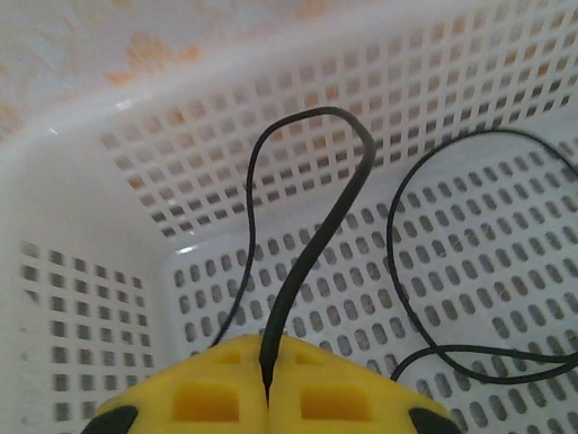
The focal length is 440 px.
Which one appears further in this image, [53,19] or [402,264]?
[402,264]

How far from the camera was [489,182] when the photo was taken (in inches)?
9.94

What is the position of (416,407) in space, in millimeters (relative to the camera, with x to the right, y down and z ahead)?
(18, 28, 66)

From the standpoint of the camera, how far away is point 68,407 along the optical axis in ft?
0.540

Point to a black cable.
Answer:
(291, 288)

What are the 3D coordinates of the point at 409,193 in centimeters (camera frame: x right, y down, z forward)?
(6.9, -1.4, 25.5)

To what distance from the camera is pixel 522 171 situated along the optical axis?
25.3 centimetres

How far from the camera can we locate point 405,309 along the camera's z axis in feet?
0.752

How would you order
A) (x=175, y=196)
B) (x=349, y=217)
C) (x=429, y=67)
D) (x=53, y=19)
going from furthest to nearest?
(x=349, y=217)
(x=175, y=196)
(x=429, y=67)
(x=53, y=19)

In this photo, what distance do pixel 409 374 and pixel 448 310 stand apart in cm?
3.8

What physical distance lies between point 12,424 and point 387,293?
170mm

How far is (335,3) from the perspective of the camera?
0.187 metres

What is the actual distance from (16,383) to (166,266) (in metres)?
0.111

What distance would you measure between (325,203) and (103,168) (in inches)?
4.83

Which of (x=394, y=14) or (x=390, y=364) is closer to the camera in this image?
(x=394, y=14)

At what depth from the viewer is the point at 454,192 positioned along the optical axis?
9.94 inches

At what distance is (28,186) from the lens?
0.603ft

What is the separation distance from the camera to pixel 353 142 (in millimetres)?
242
